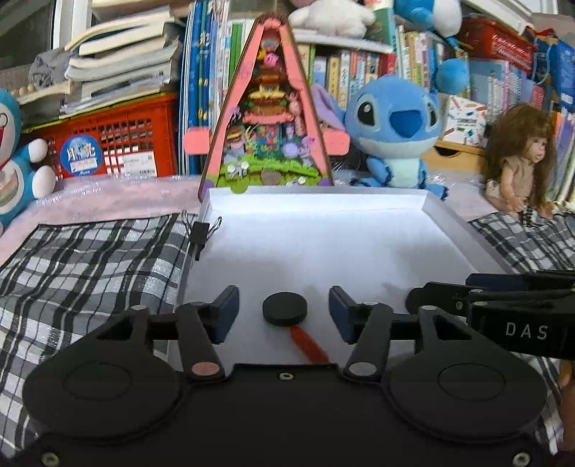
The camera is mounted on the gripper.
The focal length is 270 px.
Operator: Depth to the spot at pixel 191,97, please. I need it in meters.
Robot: 0.364 m
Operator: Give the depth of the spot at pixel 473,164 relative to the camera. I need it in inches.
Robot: 18.0 in
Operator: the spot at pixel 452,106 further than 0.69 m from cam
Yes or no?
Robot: No
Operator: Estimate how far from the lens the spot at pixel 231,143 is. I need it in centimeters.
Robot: 32.9 cm
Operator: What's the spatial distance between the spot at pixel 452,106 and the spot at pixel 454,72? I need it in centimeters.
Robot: 7.1 cm
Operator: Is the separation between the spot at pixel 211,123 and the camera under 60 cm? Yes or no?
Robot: Yes
